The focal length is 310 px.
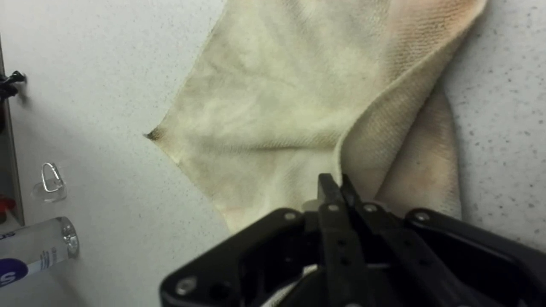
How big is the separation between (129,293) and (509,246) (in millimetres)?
475

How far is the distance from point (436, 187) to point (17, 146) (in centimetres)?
73.2

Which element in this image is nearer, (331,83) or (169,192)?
(331,83)

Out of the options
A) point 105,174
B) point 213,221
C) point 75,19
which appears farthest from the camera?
point 105,174

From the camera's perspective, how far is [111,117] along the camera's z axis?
1.217ft

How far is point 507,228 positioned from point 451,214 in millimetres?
26

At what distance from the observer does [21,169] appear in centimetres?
62.3

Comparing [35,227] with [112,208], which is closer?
[112,208]

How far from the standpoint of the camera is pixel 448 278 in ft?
0.263

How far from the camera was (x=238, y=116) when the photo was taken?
24.6 cm

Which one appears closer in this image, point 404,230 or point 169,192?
point 404,230

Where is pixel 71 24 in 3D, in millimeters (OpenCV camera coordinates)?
(-243, -155, 375)

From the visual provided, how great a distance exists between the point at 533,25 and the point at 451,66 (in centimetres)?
3.4

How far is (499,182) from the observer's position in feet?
0.516

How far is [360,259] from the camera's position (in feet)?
0.297

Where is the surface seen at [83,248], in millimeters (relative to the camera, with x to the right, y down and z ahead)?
(-315, 157, 518)

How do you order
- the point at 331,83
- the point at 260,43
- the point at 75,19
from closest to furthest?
the point at 331,83 < the point at 260,43 < the point at 75,19

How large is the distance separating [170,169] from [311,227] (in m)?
0.235

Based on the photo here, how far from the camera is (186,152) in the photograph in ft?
0.943

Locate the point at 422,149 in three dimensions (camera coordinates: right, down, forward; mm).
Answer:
(81, -3, 170)

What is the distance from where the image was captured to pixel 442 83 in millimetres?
163

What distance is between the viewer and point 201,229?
1.030ft

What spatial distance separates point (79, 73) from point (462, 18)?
0.414 m
